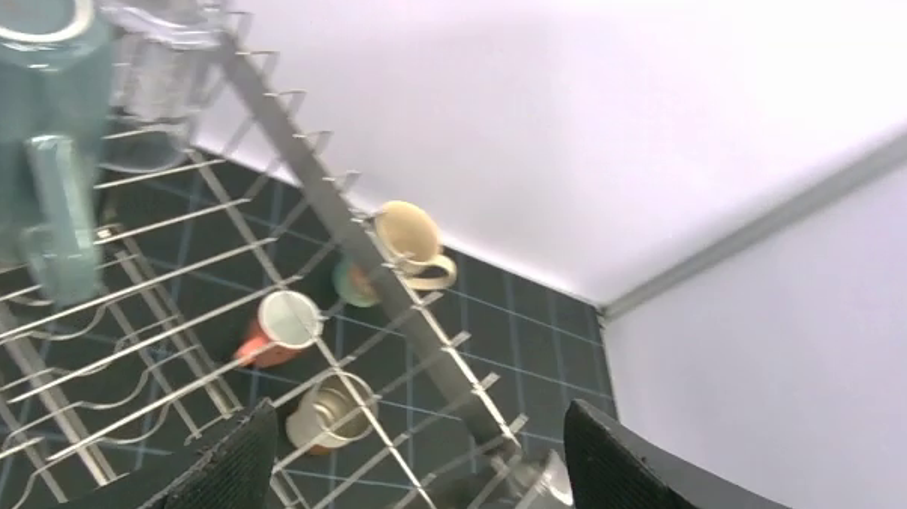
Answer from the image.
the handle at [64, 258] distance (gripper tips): 6 inches
